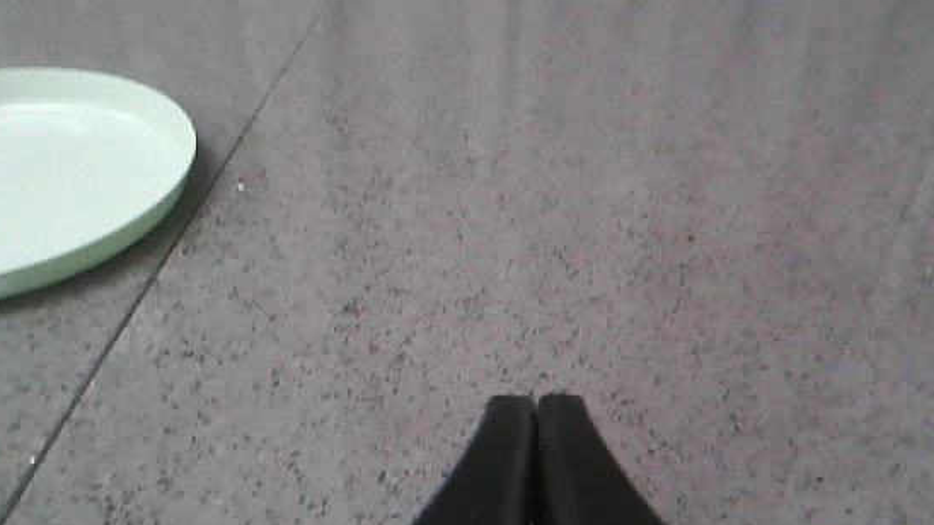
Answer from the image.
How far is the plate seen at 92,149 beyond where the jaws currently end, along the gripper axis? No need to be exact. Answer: I'd say 32 centimeters.
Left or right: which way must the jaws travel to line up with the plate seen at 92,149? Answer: The plate seen at 92,149? left.
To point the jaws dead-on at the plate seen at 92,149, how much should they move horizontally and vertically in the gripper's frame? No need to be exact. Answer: Shift 22 centimeters to the left and 4 centimeters down.
